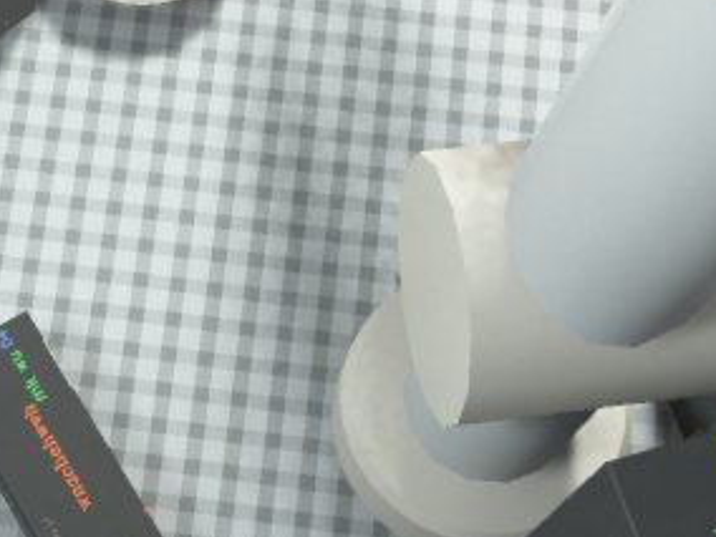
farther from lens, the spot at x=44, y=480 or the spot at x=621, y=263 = spot at x=44, y=480
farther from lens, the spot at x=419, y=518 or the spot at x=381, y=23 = spot at x=381, y=23
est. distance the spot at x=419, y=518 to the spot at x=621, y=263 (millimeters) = 225
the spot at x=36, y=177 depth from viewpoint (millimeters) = 727
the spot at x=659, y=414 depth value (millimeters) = 725
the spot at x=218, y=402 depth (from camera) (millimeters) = 699
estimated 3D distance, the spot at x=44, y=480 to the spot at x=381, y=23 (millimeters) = 274
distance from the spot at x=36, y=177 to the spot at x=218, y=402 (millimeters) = 131
